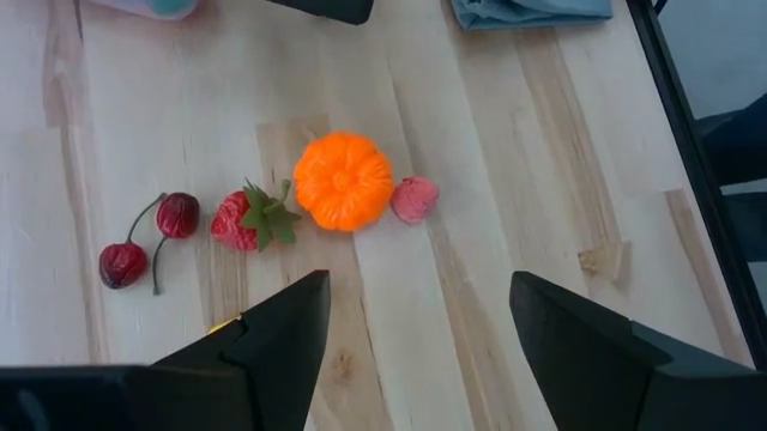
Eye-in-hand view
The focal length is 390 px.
**Question:** Suppose a fan blew on the red strawberry @ (237, 237) from the side that faces away from the centre of the picture. Which way would it get pushed, left or right?
(A) right
(B) left
**Answer:** A

**Question:** Because of the red strawberry @ (237, 237), which side of the frame is the risky lane, right or left?
(A) right
(B) left
**Answer:** B

